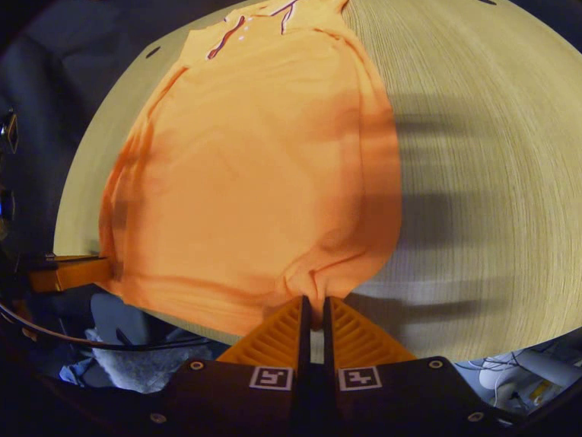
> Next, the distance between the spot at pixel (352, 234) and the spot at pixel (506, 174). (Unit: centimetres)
Around 11.8 centimetres, point to point.
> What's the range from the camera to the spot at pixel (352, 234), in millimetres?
Close to 143 millimetres.
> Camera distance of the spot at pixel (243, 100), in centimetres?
Roughly 20.7 centimetres from the viewpoint.
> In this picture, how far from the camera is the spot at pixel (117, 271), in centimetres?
The depth is 23.2 centimetres.
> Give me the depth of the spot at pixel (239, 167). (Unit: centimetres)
The spot at pixel (239, 167) sits about 18.8 centimetres away.
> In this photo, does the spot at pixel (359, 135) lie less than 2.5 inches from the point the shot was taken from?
No.
